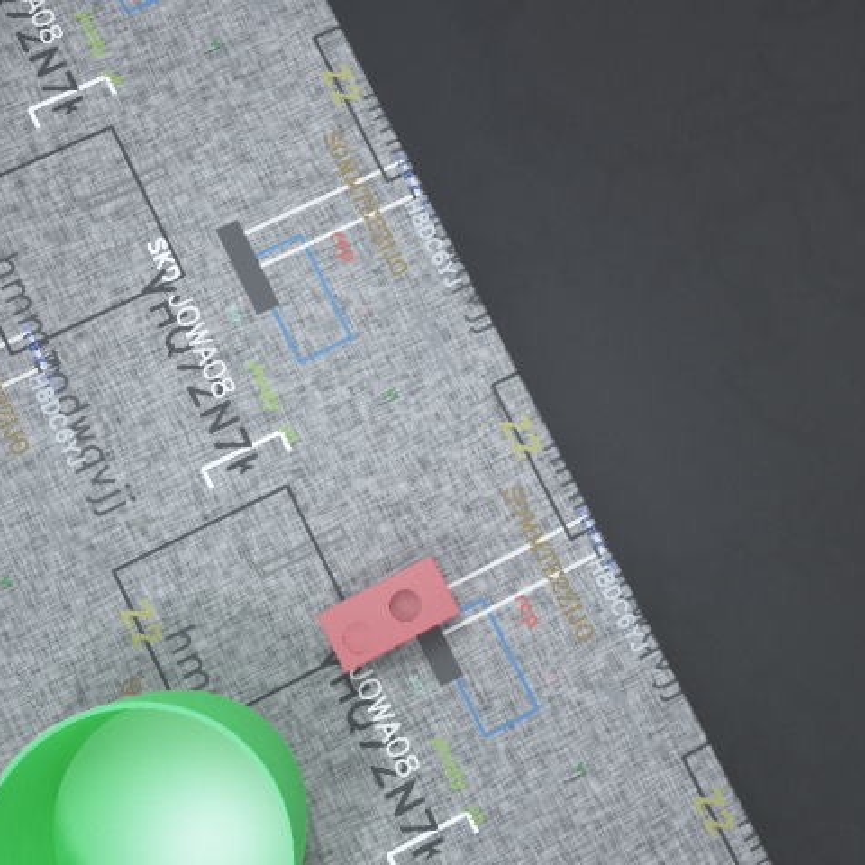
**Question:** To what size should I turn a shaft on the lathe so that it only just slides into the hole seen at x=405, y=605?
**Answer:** 2 cm.

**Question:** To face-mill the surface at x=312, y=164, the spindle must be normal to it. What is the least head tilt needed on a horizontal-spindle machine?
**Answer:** 90°.

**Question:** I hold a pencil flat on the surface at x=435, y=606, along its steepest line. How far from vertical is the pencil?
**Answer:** 90°.

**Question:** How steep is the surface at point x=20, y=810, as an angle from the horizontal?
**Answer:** 88°.

